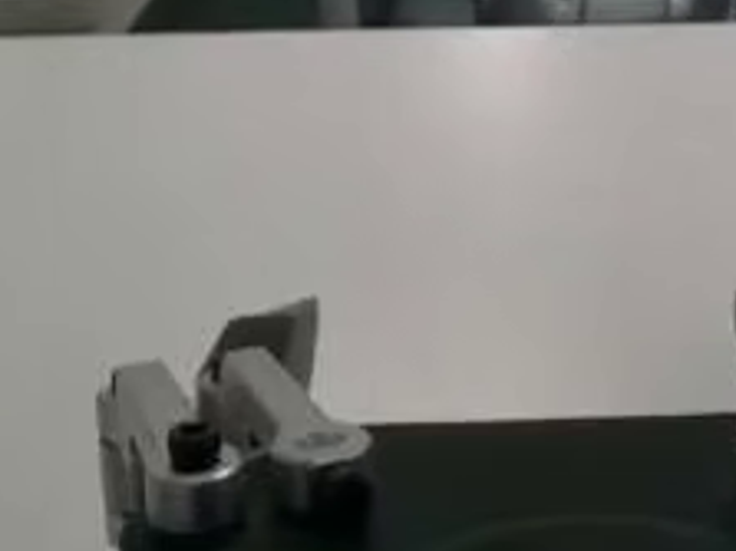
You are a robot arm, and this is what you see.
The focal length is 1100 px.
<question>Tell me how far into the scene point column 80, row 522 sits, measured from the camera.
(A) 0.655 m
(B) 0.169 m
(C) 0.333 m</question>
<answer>(C) 0.333 m</answer>
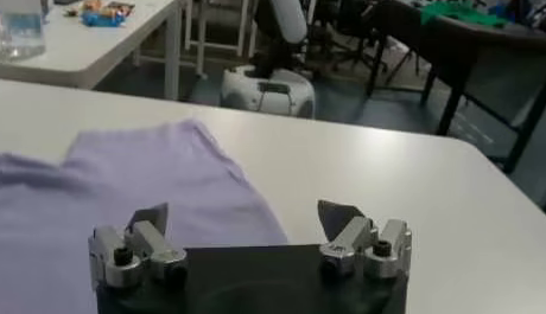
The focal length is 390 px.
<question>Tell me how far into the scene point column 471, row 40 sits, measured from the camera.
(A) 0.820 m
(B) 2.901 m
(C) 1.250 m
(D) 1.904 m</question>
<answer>(D) 1.904 m</answer>
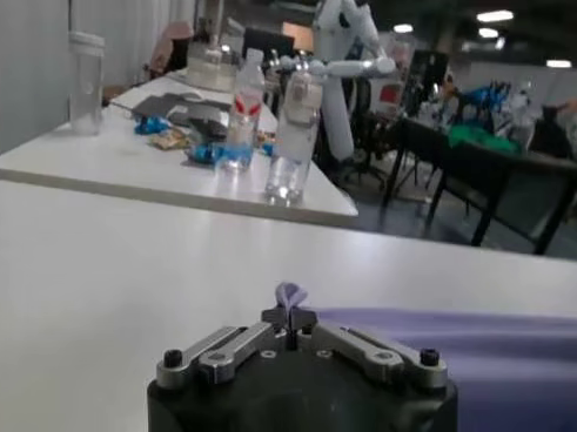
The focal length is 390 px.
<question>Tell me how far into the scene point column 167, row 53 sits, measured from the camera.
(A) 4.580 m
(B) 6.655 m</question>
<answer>(A) 4.580 m</answer>
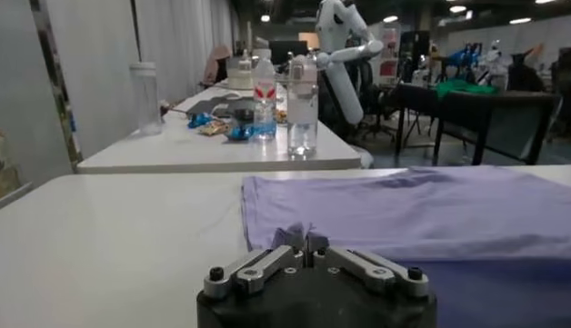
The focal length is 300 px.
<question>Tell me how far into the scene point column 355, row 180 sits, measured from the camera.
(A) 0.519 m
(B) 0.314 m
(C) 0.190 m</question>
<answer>(A) 0.519 m</answer>
